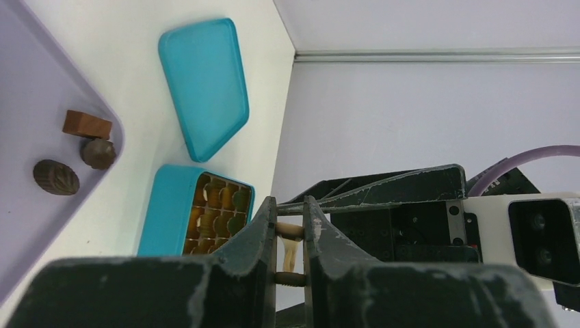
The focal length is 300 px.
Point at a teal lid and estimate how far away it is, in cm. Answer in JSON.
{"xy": [200, 57], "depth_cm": 42.8}
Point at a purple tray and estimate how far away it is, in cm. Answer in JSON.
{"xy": [45, 88], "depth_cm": 23.9}
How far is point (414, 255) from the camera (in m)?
0.194
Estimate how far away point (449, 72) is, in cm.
80.0
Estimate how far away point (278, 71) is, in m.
0.729
